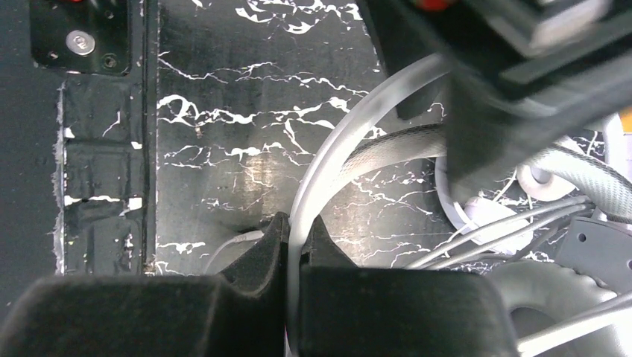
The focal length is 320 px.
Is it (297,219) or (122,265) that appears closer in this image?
(297,219)

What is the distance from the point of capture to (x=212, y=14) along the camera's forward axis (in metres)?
0.311

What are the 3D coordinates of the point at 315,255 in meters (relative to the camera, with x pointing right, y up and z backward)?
(0.000, -0.021, -0.091)

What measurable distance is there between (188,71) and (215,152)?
0.263 ft

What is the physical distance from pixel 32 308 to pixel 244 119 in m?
0.312

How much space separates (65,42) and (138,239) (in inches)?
7.14

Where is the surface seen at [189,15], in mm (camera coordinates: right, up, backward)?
(-120, 158, -304)

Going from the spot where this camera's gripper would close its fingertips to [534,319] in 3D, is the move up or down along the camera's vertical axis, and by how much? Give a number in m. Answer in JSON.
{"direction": "down", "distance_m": 0.054}

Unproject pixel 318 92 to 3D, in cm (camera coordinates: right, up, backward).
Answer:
(0.2, 9.8, -35.6)

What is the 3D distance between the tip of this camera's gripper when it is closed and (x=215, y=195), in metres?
0.199

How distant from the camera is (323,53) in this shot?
0.354m

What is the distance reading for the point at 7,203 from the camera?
26.5 centimetres

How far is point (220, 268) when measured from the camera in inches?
13.08

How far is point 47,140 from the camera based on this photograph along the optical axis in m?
0.272

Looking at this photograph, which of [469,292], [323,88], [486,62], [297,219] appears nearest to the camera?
[469,292]

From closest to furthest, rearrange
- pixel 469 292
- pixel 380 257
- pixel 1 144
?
1. pixel 469 292
2. pixel 1 144
3. pixel 380 257

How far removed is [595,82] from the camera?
0.158 feet

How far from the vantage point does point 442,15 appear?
0.063 m

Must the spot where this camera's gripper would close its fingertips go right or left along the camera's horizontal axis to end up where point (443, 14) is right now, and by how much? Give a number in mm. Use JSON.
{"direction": "right", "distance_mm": 33}

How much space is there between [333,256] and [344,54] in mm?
320

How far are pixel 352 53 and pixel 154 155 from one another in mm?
238

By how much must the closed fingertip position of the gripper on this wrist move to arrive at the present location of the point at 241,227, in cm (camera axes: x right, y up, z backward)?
(-7.1, -3.1, -18.7)

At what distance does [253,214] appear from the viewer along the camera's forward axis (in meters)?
0.341

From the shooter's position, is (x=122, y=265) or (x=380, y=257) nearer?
(x=122, y=265)

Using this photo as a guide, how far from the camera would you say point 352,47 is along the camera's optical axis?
0.367 metres

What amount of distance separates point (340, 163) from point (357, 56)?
29.6cm

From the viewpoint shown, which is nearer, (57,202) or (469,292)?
(469,292)
